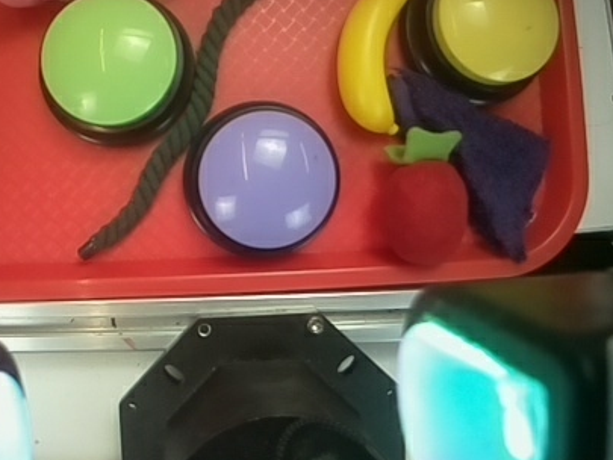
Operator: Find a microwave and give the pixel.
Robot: I'd need a view that shows the microwave, and this one doesn't.
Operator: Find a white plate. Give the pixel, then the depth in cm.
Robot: I can't tell, because I don't see any white plate.
Operator: Please verify whether the lens is less than 60 centimeters from the banana.
Robot: yes
